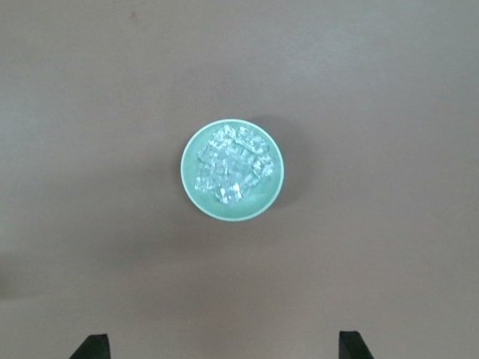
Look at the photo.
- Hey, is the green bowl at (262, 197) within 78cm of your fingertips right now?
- Yes.
